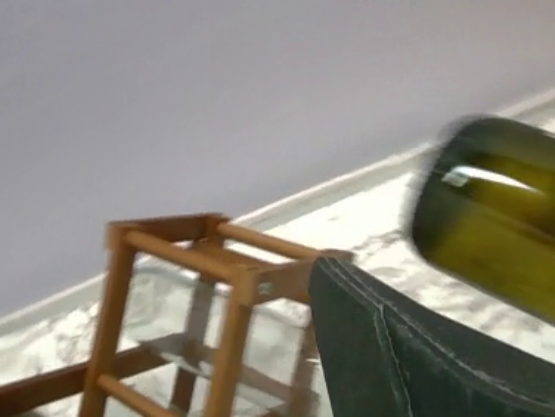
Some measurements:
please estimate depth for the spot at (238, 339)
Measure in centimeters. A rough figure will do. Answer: approximately 38 cm
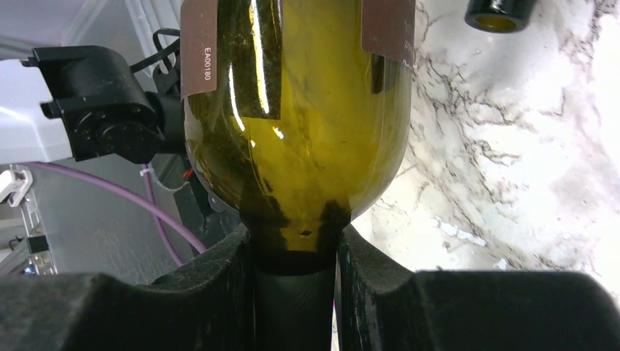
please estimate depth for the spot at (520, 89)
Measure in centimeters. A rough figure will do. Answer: approximately 21 cm
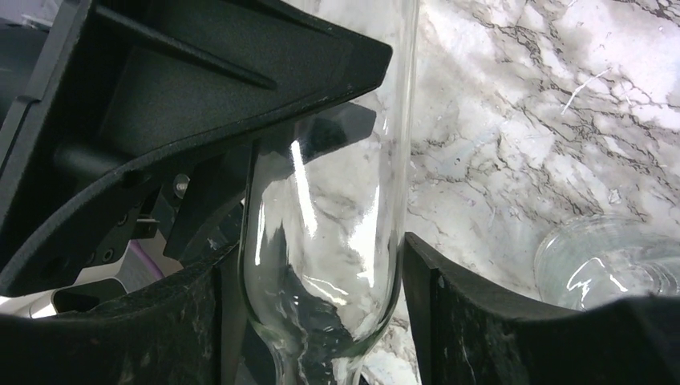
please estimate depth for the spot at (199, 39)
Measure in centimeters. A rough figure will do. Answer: approximately 10 cm
